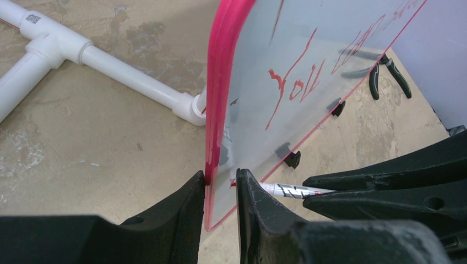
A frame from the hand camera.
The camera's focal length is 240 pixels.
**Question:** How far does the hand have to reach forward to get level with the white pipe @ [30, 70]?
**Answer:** 14.3 centimeters or so.

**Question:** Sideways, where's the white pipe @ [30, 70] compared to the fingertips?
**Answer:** Best guess: 21.8 centimeters left.

